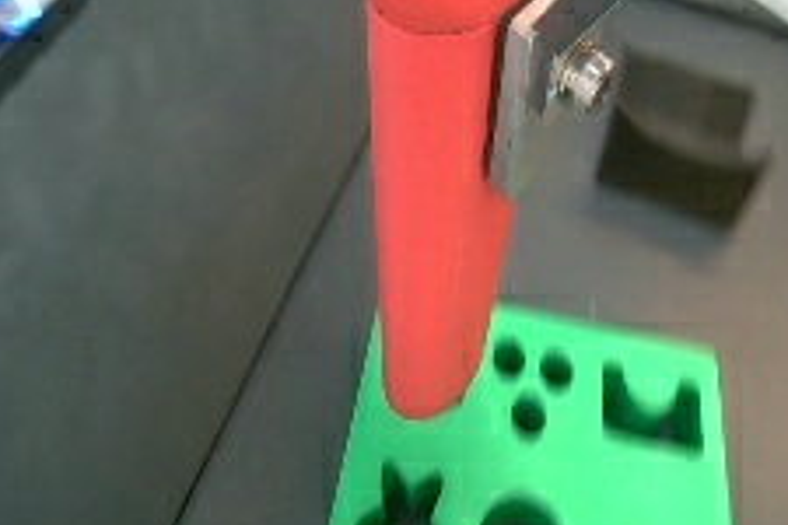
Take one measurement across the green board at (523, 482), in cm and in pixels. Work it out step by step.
True span: about 23.1 cm
Endpoints: (341, 482), (726, 482)
Apparent span = 726 - 341 = 385 px
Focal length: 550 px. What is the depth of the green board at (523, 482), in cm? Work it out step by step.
Distance from the camera = focal length * true span / apparent span = 550 * 23.1 / 385 = 33.0 cm
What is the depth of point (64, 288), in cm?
33.7
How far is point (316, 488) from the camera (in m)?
0.38
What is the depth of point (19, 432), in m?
0.31
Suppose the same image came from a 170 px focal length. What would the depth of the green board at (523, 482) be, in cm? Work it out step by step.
Distance from the camera = focal length * true span / apparent span = 170 * 23.1 / 385 = 10.2 cm
